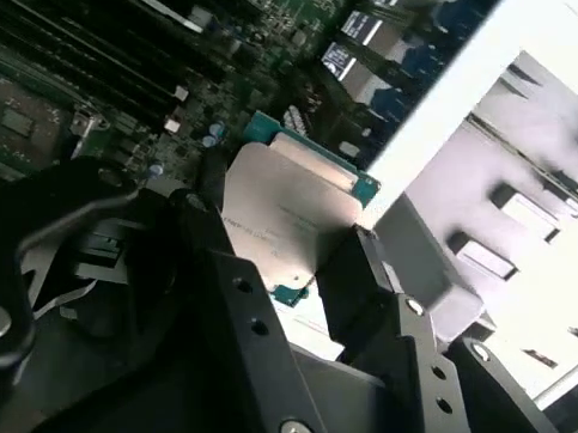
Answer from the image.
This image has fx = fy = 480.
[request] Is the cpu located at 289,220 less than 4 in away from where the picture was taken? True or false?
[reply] False.
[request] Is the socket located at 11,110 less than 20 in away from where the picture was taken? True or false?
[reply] True.
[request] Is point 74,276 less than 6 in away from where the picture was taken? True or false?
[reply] True.
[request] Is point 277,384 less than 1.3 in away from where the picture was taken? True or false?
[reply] False.
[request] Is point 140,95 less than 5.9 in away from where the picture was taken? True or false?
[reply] False.
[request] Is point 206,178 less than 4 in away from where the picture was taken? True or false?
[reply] False.
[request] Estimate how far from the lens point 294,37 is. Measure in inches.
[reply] 11.5 in.
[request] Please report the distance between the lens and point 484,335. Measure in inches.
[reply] 15.2 in.
